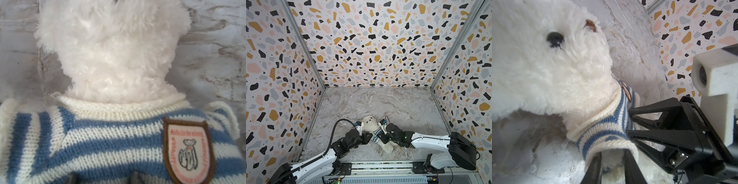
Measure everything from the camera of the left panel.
### Find the left/right offset of the badge located at (187, 154) relative to the tips of the gripper. [inches]
Right: 1.9 inches.

### Work out whether, in its camera frame, the gripper shifts up or down to point straight at the blue-and-white striped shirt located at (102, 146).
Up.

### wrist camera vertical offset from the tool axis to the badge located at (187, 154)
[inches]
Up: 0.8 inches.

